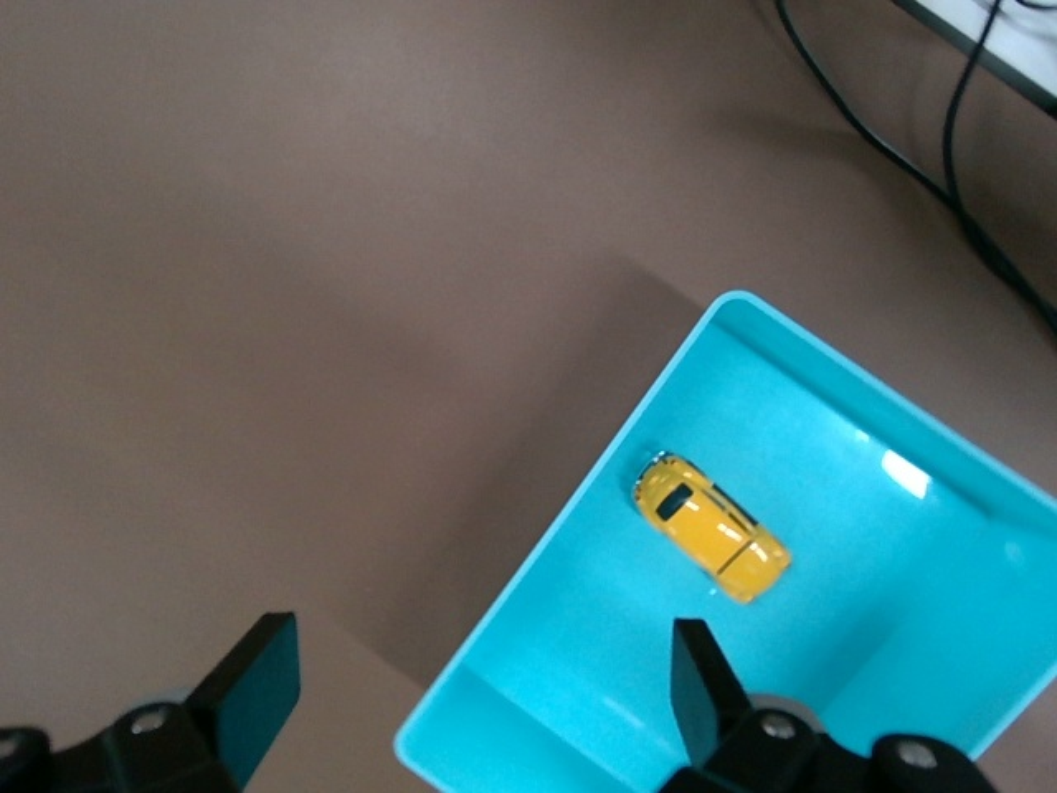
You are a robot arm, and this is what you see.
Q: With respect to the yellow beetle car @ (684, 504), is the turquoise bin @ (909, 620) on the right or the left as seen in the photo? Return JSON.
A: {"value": "right"}
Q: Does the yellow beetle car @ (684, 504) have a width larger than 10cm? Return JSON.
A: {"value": false}
